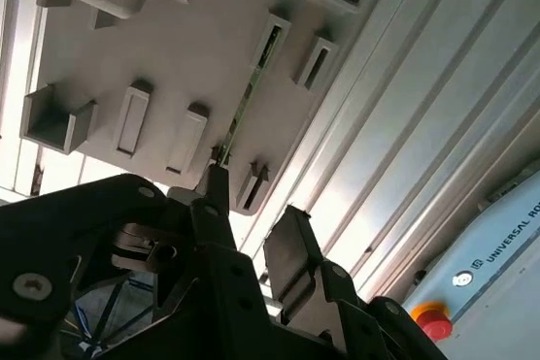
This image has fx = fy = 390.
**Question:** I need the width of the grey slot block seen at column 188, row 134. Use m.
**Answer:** 0.019 metres

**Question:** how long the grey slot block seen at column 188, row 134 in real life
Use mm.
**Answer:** 58 millimetres

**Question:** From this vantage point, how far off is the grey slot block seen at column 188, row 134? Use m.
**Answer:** 0.308 metres

